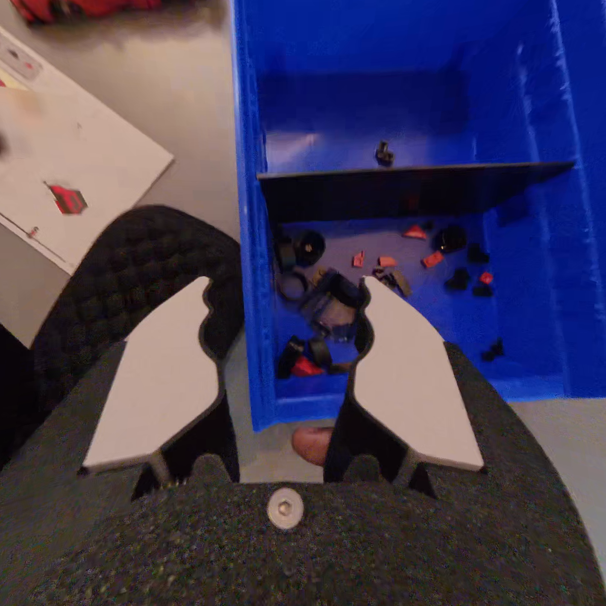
**Question:** Distance from the surface at x=255, y=530 to the surface at x=80, y=64?
(A) 79 mm
(B) 37 mm
(C) 167 mm
(D) 354 mm
**Answer:** (D)

**Question:** Depth of the surface at x=271, y=170 from the viewer?
(A) 78 mm
(B) 251 mm
(C) 115 mm
(D) 170 mm
**Answer:** (B)

**Question:** what is distance between the blue bin seen at x=594, y=211 and the surface at x=132, y=41
(A) 697 mm
(B) 365 mm
(C) 1332 mm
**Answer:** (B)

**Question:** Taking 100 mm as the threshold, is the blue bin seen at x=594, y=211 beyond it from the camera?
(A) Yes
(B) No
**Answer:** (A)

**Question:** What is the distance between the camera and the surface at x=483, y=317?
(A) 258 mm
(B) 159 mm
(C) 418 mm
**Answer:** (A)

**Question:** Give me the range from the camera to the surface at x=498, y=62.
(A) 933 mm
(B) 473 mm
(C) 240 mm
**Answer:** (C)

**Question:** Tell which is farther away: the surface at x=255, y=530 or the surface at x=80, y=64.
(A) the surface at x=255, y=530
(B) the surface at x=80, y=64
**Answer:** (B)

**Question:** Between the surface at x=533, y=326 and the surface at x=498, y=62, what's the distance?
(A) 420 mm
(B) 206 mm
**Answer:** (B)

